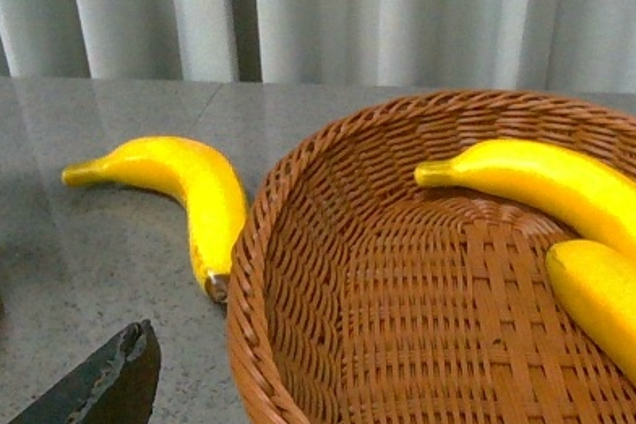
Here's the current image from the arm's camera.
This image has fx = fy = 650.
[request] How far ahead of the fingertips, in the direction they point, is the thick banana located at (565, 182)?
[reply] Around 0.250 metres to go.
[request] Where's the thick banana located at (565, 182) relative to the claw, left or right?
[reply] Right, that's it.
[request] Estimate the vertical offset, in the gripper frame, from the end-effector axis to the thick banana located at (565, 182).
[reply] You'd move 0.114 metres down.
